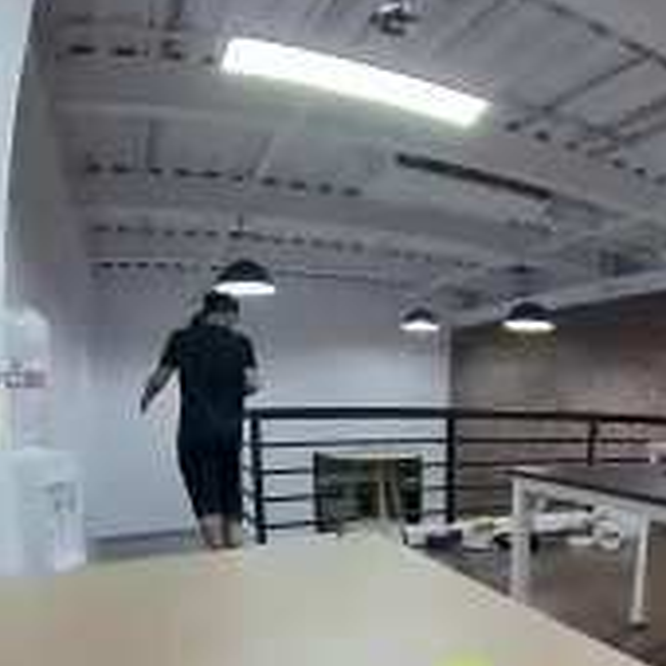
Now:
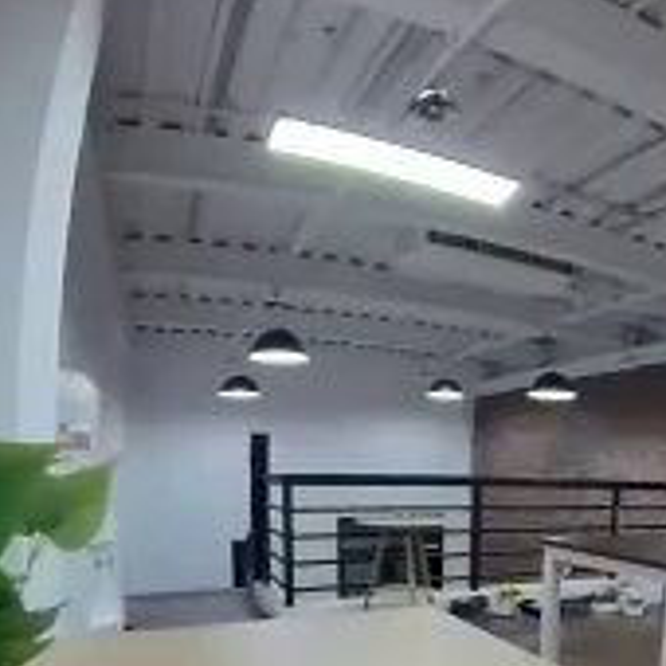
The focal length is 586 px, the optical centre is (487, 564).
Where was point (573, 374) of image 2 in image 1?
[551, 304]
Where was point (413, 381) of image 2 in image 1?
[386, 313]
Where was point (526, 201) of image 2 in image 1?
[499, 123]
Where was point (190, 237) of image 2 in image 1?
[149, 166]
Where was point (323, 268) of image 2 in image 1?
[289, 195]
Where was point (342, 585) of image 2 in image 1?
[319, 521]
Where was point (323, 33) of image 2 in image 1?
out of view
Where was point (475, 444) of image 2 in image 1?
[452, 376]
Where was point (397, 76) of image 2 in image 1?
out of view
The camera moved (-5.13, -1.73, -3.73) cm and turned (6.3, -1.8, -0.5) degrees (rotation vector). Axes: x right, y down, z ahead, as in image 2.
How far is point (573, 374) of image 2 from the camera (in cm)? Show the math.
In image 1: (551, 304)
Lens distortion: too large to triangulate
Estimated depth ~ 579.2 cm
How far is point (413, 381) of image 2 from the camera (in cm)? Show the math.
In image 1: (386, 313)
Lens distortion: too large to triangulate
Estimated depth ~ 557.6 cm
